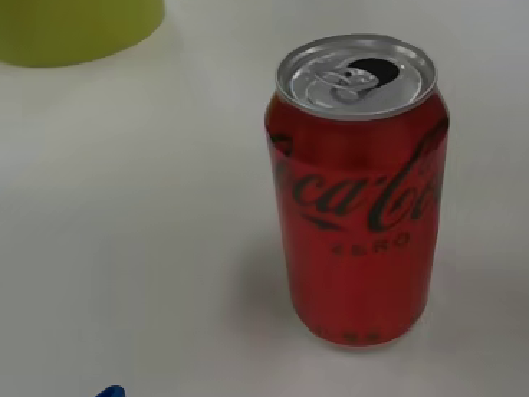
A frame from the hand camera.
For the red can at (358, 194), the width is 2.4 in.
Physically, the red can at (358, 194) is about 5.0 in in length.
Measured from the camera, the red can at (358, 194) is 7.3 in away.
